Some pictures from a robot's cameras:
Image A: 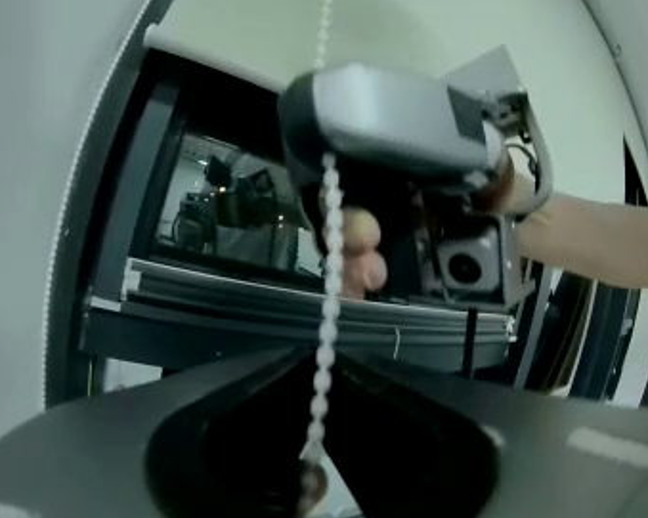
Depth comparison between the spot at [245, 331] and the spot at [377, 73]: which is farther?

spot at [245, 331]

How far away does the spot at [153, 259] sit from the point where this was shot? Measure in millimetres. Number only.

273

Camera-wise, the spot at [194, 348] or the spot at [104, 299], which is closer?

spot at [104, 299]

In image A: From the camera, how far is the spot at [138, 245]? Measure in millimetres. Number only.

260

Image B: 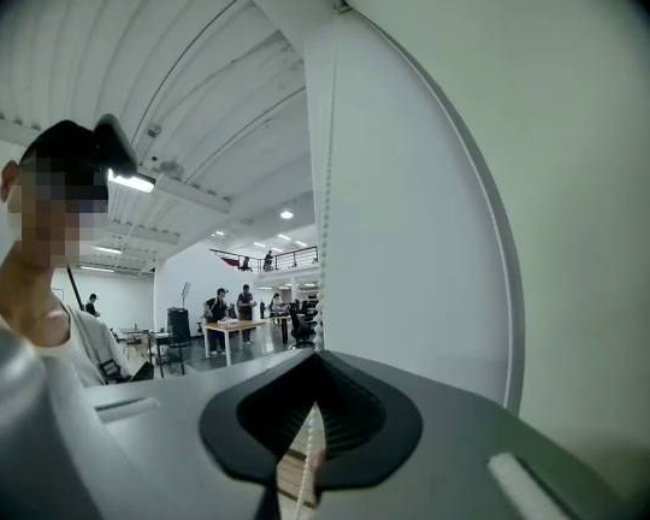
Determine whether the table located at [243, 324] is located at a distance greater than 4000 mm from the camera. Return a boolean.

false

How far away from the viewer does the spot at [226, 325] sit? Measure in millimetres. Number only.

2712

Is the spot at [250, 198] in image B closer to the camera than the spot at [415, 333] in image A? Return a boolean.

false

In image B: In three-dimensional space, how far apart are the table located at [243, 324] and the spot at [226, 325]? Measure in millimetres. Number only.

302

